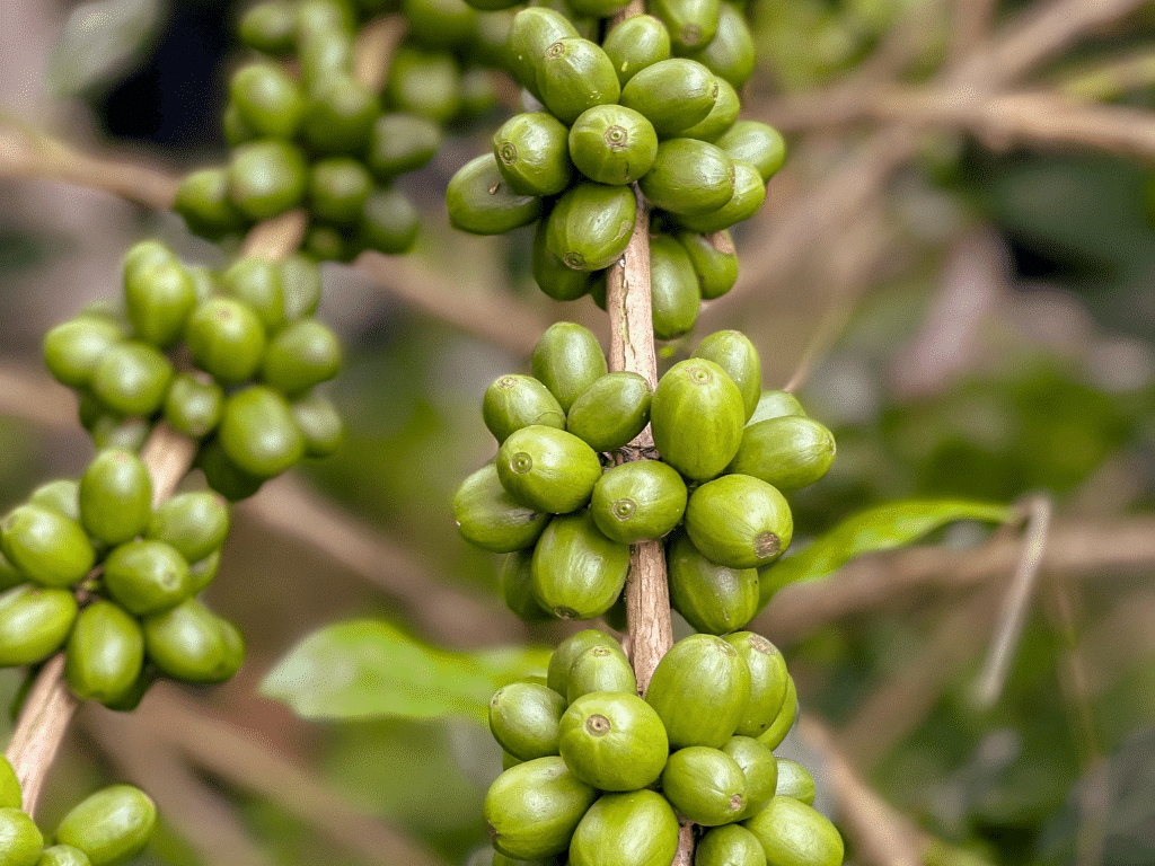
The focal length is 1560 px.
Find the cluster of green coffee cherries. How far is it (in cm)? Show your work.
Pixel: (640, 498)
Edges: (456, 495), (830, 461)
Size in the image = √((830 - 456)² + (495 - 461)²) = 376 px
Real size ≈ 4.9 cm
Depth = focal length · real size / size in the image = 1560 · 4.9 / 376 = 20.3 cm
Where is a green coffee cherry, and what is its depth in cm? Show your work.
Pixel: (696, 418)
Edges: (694, 358), (702, 478)
Size in the image = √((702 - 694)² + (478 - 358)²) = 120 px
Real size ≈ 1.5 cm
Depth = focal length · real size / size in the image = 1560 · 1.5 / 120 = 19.5 cm
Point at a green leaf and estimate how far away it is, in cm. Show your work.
Pixel: (390, 675)
Edges: (269, 675), (543, 673)
Size in the image = √((543 - 269)² + (675 - 673)²) = 274 px
Real size ≈ 4.5 cm
Depth = focal length · real size / size in the image = 1560 · 4.5 / 274 = 25.6 cm
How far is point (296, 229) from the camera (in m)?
0.29
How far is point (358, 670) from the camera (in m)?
0.25
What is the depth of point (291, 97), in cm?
28.5
